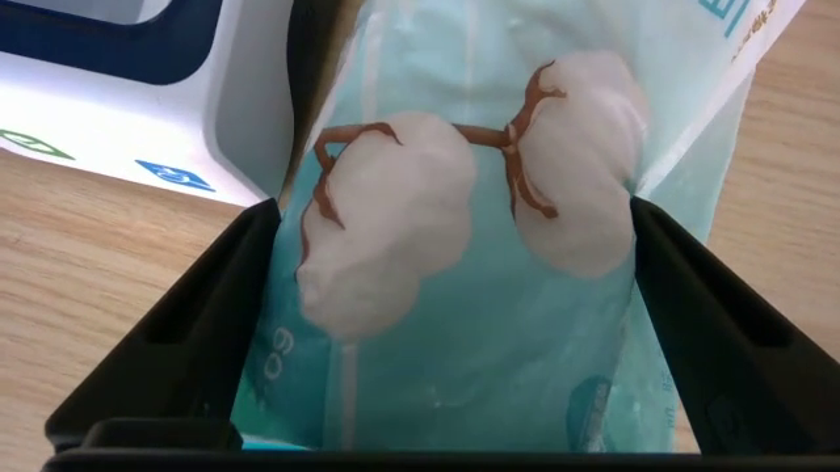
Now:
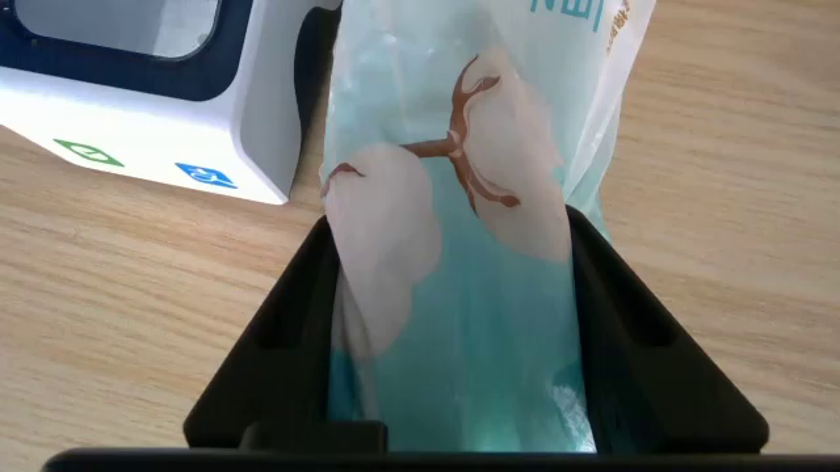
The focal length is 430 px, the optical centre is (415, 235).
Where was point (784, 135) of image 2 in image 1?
out of view
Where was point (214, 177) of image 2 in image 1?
[186, 178]
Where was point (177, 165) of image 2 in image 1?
[139, 163]
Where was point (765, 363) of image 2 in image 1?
out of view
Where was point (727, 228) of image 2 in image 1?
out of view
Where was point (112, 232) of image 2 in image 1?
[62, 236]
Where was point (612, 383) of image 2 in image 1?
on the gripper
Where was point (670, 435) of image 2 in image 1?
on the gripper
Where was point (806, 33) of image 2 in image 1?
out of view
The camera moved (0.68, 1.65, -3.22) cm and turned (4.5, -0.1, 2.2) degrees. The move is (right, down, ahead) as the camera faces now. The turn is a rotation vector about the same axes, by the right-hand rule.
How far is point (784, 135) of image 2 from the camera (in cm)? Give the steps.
Same point in image 1: out of view, so can't triangulate
Depth by eye ≈ 17.0 cm
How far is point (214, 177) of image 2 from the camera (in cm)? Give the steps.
Same point in image 1: (186, 178)
Lens distortion: small
Corrected for the turn = (186, 178) rotated by (-4.5, 0.1, -2.2) degrees = (187, 221)
Parallax in y = 221 − 177 = 44 px
Pixels from centre = 221 − 235 = -14 px
Depth = (focal length × move down − pixels from centre × move ahead) / parallax = (430 × 1.65 − (-14) × (-3.22)) / 44 = (709.5 − 45.08) / 44 = 664.42 / 44 = 15.1 cm
